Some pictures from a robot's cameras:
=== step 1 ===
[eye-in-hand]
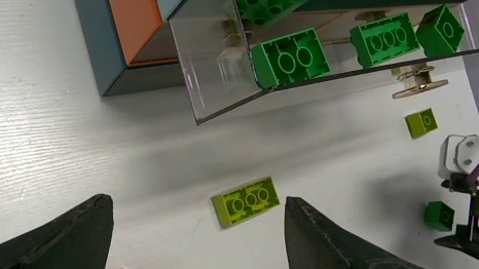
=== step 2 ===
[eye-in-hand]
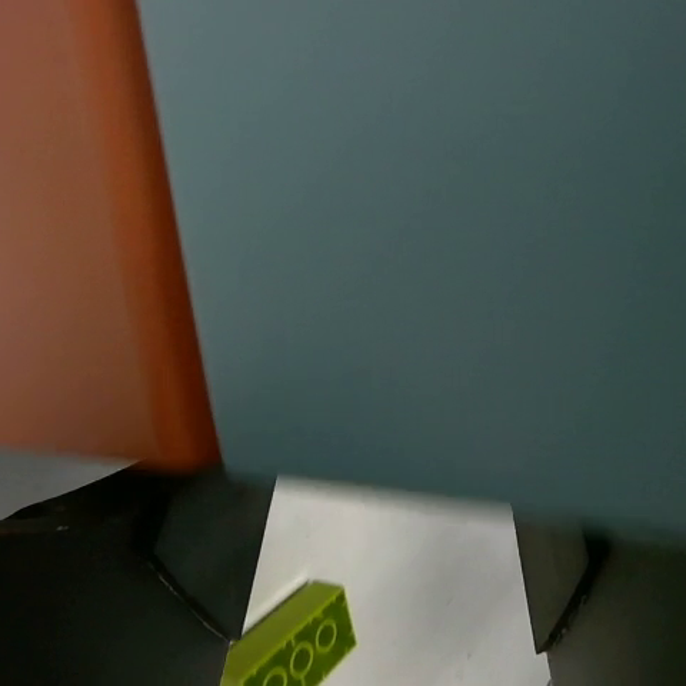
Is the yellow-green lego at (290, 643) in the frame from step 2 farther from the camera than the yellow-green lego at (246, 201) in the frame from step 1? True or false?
false
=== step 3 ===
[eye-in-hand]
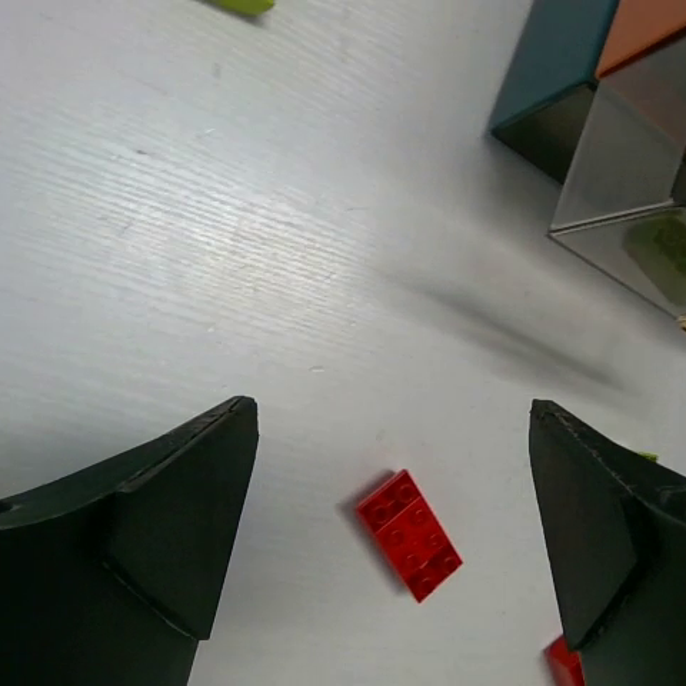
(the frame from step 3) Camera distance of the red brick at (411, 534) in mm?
282 millimetres
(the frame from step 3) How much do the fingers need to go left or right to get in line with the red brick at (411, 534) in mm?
right 5 millimetres
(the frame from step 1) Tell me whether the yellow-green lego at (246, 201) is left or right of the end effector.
right
